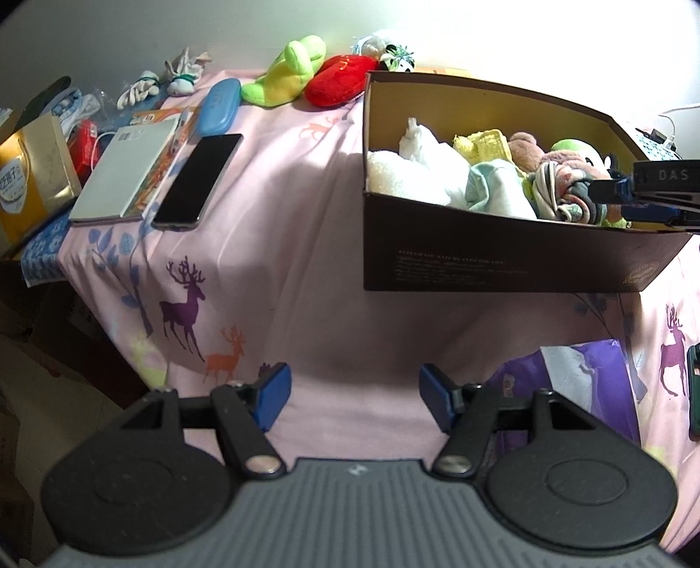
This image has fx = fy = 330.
Q1. Depth of the spot at <138, 151> from the viewer? Use inches.
A1. 16.2 inches

Q2. When you look at this photo, can you tell me which of the two, the spot at <582, 132> or the spot at <515, 66>, is positioned farther away from the camera that took it?
A2. The spot at <515, 66>

Q3. I need the actual distance from the spot at <558, 422> to the spot at <138, 151>, not the on-screen one. Use inches.
A3. 23.9 inches

Q4. Tell me the distance between the spot at <232, 160> and the spot at <531, 118>. Use inches.
A4. 15.4 inches

Q5. Along the viewing direction, how far away is the spot at <531, 118>? Use inches.
A5. 12.4 inches

